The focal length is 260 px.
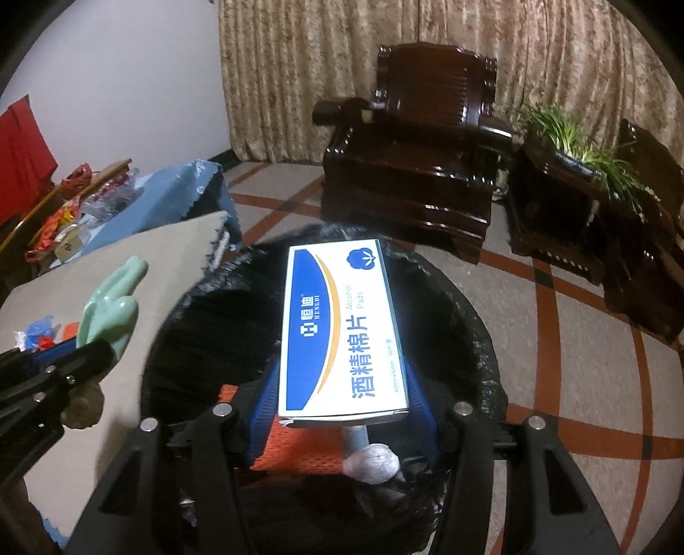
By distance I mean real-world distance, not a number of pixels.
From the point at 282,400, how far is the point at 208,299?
0.224 metres

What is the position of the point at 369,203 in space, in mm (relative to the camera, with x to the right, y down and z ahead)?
(120, -391, 1130)

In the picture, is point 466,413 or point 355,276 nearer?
point 466,413

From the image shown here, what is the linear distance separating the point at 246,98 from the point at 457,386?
257.0 centimetres

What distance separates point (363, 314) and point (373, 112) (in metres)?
1.573

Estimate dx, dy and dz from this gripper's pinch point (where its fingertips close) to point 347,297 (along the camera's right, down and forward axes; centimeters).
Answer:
(0.1, -3.3, 0.1)

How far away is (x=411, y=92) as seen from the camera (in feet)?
3.826

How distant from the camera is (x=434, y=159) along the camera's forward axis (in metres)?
1.048

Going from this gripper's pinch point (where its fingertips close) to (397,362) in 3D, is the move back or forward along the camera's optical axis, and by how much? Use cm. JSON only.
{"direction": "back", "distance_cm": 2.2}

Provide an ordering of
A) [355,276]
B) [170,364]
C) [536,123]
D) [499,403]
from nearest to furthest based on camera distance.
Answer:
[355,276], [499,403], [170,364], [536,123]

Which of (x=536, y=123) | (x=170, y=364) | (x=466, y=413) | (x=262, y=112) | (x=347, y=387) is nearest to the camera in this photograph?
(x=466, y=413)

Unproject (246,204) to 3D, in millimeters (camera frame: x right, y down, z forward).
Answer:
(-628, -565, 1563)

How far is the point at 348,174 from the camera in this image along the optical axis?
3.577 feet

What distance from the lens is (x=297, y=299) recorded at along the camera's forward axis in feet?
0.430

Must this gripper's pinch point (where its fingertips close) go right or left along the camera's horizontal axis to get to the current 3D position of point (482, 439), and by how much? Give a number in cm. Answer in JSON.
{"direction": "right", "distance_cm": 3.9}

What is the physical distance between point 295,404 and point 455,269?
106.7 cm

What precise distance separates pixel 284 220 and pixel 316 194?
325 mm

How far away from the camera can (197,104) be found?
63.31 inches

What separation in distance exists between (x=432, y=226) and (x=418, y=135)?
676 mm

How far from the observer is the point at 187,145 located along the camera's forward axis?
173.6 centimetres

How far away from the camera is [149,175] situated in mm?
802

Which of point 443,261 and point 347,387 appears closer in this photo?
point 347,387

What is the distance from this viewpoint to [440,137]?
122.3 centimetres

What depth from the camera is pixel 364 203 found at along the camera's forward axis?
1143 millimetres

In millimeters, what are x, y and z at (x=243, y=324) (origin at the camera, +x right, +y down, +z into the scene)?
(-128, 44, 323)

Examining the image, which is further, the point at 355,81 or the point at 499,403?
the point at 355,81

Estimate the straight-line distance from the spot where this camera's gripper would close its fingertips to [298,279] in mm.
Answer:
50
